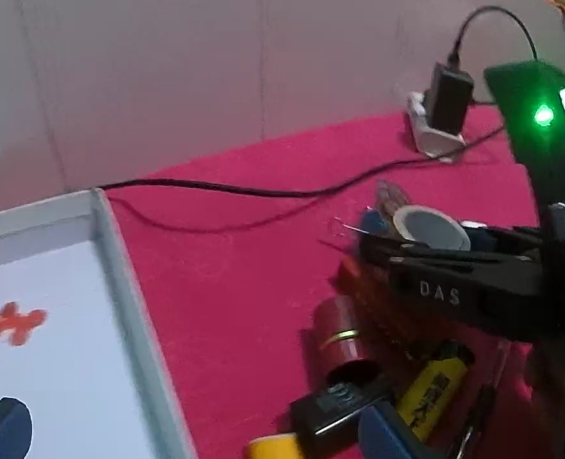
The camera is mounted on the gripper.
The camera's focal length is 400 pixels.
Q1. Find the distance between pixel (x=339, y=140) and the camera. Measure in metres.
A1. Its depth is about 0.410 metres.

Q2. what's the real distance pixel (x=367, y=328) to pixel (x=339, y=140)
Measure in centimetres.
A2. Straight line: 23.9 centimetres.

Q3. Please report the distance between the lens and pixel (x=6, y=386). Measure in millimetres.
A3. Close to 160 millimetres.

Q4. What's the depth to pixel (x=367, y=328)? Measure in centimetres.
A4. Somewhere near 22.4 centimetres.

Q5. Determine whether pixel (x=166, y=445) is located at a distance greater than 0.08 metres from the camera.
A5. Yes.

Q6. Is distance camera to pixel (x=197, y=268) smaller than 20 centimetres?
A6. No.

